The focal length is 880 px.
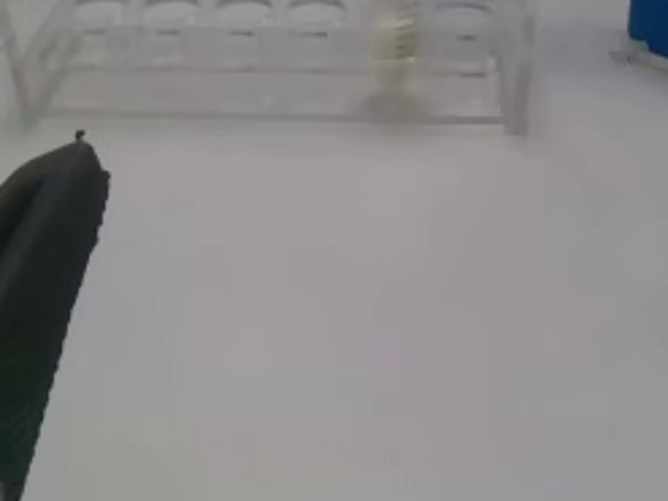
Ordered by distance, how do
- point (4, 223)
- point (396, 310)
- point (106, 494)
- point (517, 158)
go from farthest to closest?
point (517, 158) > point (396, 310) > point (106, 494) > point (4, 223)

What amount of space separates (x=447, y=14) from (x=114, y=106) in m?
0.165

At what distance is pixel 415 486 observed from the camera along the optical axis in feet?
0.884

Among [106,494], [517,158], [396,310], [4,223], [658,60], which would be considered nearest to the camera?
[4,223]

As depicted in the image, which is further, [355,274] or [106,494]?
[355,274]

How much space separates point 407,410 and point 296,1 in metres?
0.199

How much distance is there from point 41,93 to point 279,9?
0.126 meters

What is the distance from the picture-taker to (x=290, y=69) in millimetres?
418

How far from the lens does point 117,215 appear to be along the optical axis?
0.368 meters

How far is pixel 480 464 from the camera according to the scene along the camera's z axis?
275 mm

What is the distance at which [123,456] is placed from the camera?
0.280 metres

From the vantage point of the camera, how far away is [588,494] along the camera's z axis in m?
0.267

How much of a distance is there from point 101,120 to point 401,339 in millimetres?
196

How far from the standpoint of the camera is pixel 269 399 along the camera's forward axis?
296mm

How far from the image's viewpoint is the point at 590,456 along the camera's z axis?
277 millimetres

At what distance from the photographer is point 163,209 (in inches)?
14.58

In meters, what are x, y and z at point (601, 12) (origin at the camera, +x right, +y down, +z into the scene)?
(0.157, -0.139, 0.503)

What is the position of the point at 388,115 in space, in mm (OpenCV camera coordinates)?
(26, -65, 418)

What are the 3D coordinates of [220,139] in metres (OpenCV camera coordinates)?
(-0.052, -0.052, 0.409)

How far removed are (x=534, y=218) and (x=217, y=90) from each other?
6.67 inches

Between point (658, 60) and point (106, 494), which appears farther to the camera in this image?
point (658, 60)
